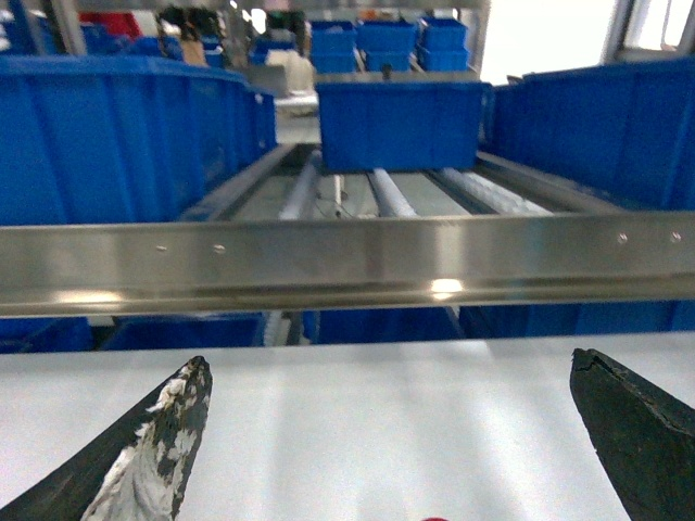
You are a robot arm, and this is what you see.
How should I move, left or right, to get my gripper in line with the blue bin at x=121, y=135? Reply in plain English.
The blue bin at x=121, y=135? left.
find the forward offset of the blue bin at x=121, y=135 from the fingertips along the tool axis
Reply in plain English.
Something like 0.333 meters.
